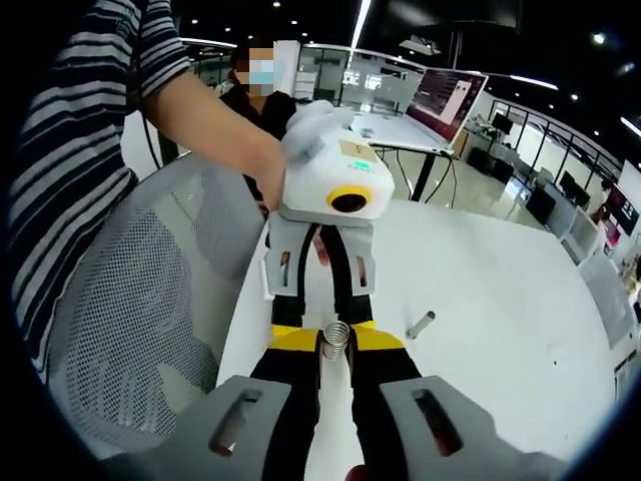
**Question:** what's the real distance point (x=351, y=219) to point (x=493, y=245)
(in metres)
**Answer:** 0.492m.

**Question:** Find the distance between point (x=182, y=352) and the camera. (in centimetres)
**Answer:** 18.0cm.

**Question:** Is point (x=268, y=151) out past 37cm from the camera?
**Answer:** No.

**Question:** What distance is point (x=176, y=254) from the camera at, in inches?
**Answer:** 8.4in.

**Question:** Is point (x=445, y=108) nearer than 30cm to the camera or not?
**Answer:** No.

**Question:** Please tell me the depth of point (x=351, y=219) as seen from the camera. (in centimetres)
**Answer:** 16.1cm.

